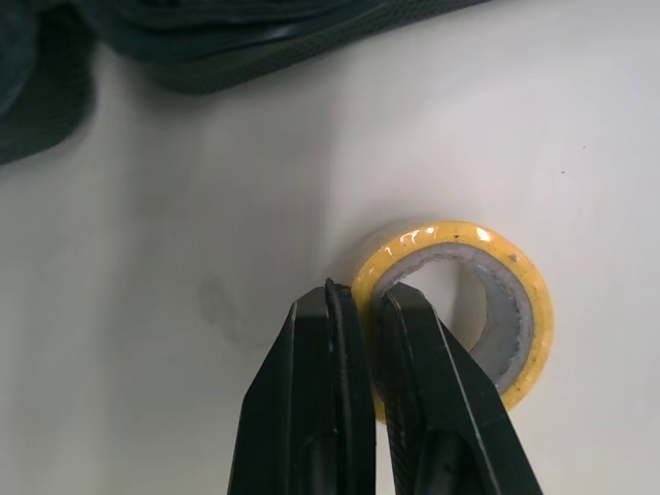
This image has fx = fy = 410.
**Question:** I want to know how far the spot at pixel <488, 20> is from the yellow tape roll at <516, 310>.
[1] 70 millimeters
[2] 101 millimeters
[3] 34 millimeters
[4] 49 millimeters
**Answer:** [1] 70 millimeters

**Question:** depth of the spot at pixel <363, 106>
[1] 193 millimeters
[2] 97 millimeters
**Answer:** [2] 97 millimeters

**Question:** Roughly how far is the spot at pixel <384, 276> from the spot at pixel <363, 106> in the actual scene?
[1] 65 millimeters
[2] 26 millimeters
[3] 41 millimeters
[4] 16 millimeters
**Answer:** [3] 41 millimeters

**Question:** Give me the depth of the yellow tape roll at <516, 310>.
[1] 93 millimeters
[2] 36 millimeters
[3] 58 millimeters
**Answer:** [1] 93 millimeters

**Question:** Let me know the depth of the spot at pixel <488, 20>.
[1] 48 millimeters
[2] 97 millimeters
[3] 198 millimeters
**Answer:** [2] 97 millimeters

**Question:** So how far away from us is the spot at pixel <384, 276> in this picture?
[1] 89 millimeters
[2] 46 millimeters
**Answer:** [1] 89 millimeters

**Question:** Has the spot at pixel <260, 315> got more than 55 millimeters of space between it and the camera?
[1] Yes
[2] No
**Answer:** [1] Yes

